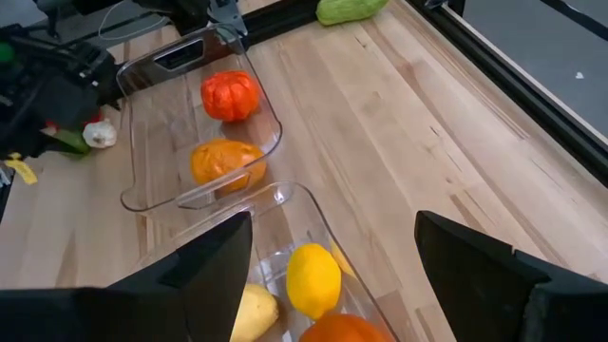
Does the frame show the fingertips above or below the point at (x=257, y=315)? above
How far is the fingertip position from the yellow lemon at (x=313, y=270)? approx. 18.4 cm
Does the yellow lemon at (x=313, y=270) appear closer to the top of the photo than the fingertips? no
